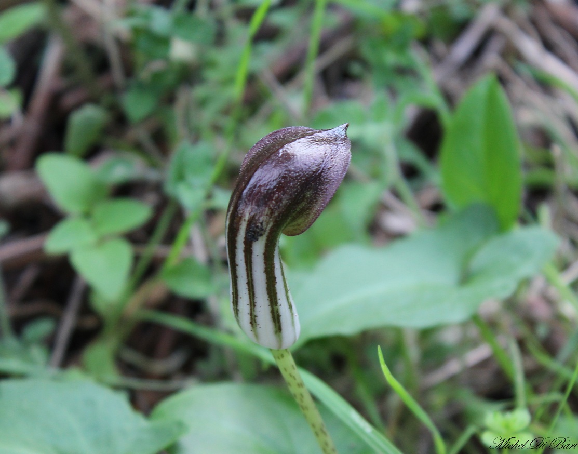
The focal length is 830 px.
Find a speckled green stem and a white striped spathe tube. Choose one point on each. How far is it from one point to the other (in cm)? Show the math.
Speckled green stem: at (303, 398), depth ≈ 18.1 cm
White striped spathe tube: at (272, 212), depth ≈ 16.2 cm
Gap in the image plane ≈ 4.1 cm
Depth gap = 18.1 - 16.2 = 1.9 cm
Total distance = √(gap in the image plane² + depth gap²) = √(4.1² + 1.9²) = 4.5 cm
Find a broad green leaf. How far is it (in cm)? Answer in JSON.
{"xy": [418, 278], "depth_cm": 25.7}
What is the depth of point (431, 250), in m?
0.28
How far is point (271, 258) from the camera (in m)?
0.17
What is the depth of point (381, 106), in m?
0.29
